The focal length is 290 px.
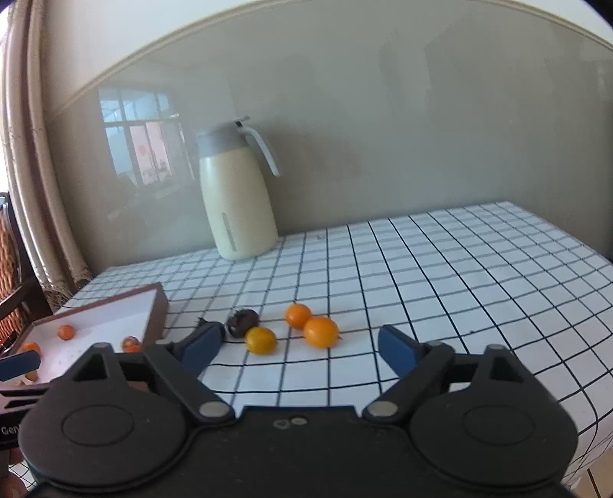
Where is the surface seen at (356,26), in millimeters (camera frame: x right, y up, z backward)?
(117, 500, -448)

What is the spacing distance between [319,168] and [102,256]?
26.99 inches

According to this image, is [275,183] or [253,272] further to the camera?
[275,183]

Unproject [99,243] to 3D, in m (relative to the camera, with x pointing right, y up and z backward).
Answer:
(-0.609, 0.054, -0.707)

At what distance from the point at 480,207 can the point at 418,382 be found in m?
0.643

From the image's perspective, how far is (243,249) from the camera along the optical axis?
54.5 cm

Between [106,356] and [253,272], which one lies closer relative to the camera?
[106,356]

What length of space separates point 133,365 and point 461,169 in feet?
2.240

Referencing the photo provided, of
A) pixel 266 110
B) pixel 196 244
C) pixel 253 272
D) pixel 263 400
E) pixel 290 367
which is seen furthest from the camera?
pixel 196 244

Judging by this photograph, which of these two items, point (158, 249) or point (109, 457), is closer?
point (109, 457)

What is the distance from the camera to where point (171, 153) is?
23.39 inches

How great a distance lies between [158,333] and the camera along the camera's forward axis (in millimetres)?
348

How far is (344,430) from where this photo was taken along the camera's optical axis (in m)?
0.051

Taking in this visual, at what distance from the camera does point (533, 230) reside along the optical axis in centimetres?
40.9

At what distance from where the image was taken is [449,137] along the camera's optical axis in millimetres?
530

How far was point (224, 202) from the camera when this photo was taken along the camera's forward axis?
51.0 cm

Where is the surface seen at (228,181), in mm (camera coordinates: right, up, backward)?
(-133, 145, -498)

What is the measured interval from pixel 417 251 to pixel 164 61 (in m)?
0.694

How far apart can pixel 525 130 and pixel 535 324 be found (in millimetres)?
557

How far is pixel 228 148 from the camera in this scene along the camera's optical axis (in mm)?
483

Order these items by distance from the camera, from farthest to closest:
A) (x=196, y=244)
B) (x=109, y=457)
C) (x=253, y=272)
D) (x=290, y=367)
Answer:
1. (x=196, y=244)
2. (x=253, y=272)
3. (x=290, y=367)
4. (x=109, y=457)

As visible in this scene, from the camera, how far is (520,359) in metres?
0.201

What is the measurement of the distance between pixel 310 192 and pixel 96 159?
604 mm
